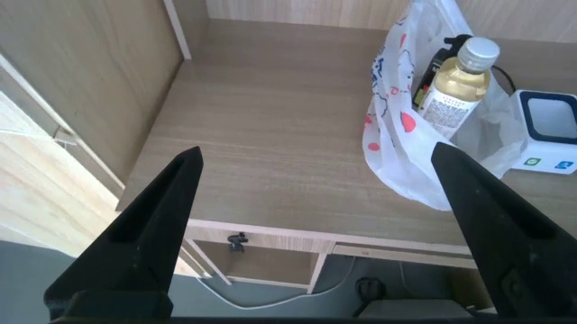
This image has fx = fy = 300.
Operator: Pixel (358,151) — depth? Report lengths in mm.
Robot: 462mm.
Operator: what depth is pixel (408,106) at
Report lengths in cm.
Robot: 36.8cm.
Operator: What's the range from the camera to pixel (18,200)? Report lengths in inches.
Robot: 21.9in.
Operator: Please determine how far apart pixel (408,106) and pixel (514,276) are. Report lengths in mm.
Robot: 318mm.
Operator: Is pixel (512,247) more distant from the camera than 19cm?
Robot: No.
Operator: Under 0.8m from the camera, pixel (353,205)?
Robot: Yes.
